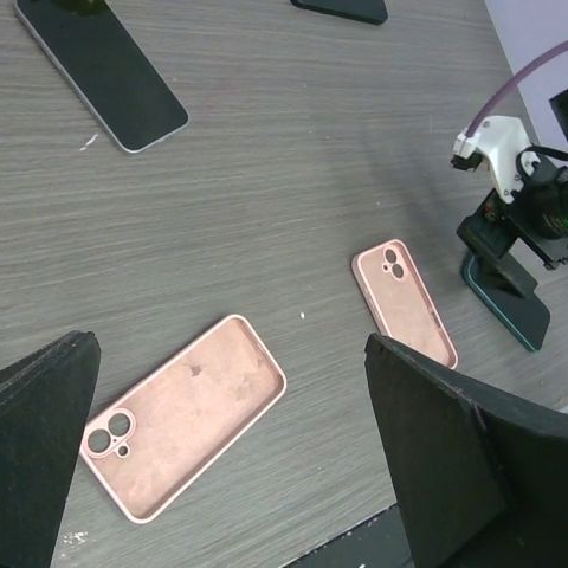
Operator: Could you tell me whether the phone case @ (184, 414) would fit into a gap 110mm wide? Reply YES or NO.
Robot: YES.
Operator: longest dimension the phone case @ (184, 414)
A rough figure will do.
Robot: Approx. 164mm.
